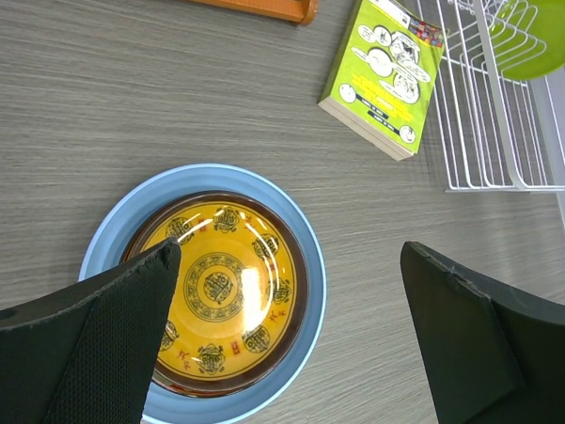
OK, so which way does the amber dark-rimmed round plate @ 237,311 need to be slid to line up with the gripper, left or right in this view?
Right
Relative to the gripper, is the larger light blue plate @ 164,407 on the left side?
Yes
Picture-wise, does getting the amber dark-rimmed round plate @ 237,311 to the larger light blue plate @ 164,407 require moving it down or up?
Down
